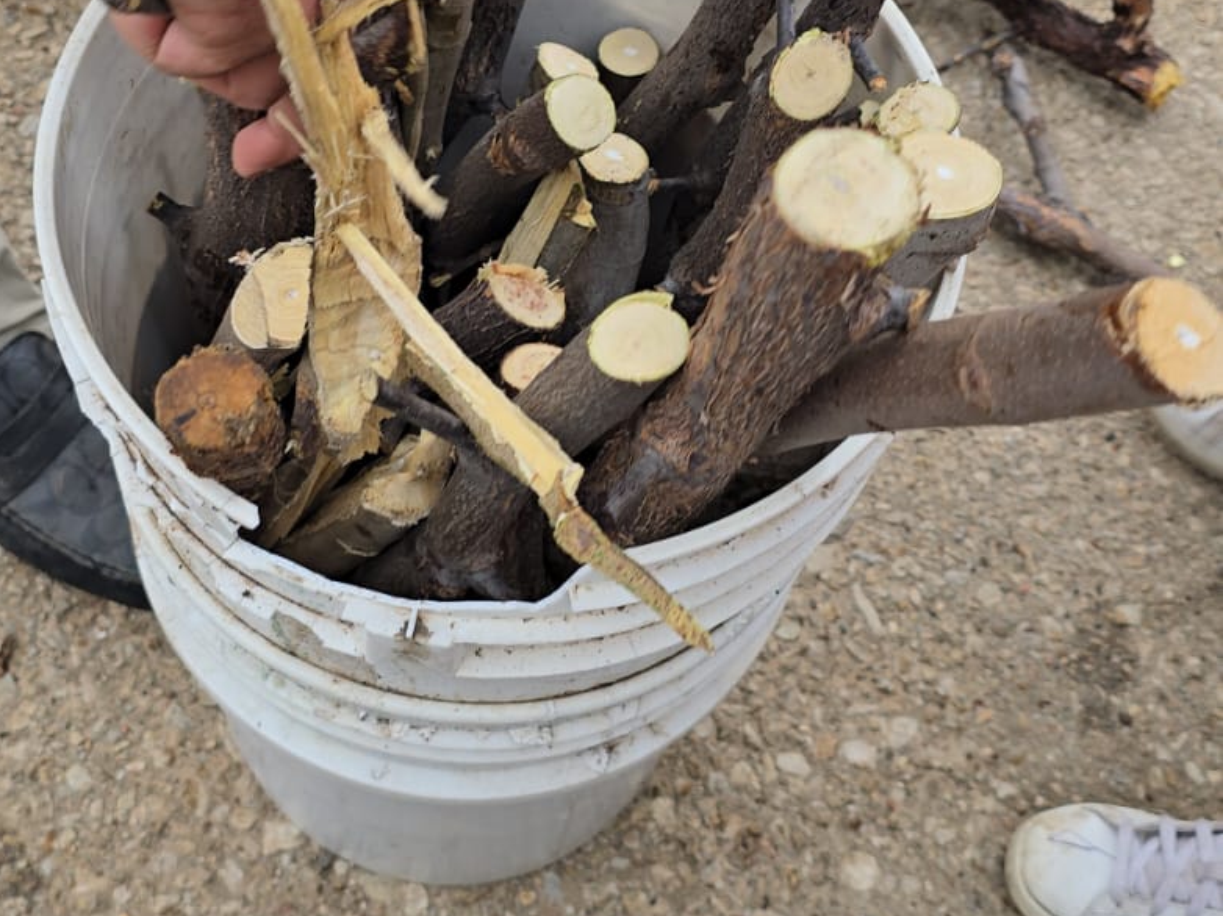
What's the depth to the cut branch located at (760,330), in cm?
50.8 centimeters.
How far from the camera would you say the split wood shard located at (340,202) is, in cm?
59.4 centimeters.
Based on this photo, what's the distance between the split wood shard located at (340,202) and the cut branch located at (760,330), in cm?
16.3 centimeters.
